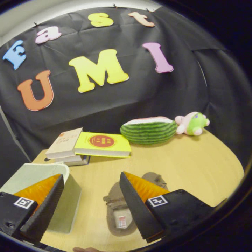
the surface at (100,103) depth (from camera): 0.779 m
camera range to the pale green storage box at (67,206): 0.219 m
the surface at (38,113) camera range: 0.714 m
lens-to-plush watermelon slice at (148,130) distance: 0.559 m
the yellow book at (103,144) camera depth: 0.552 m
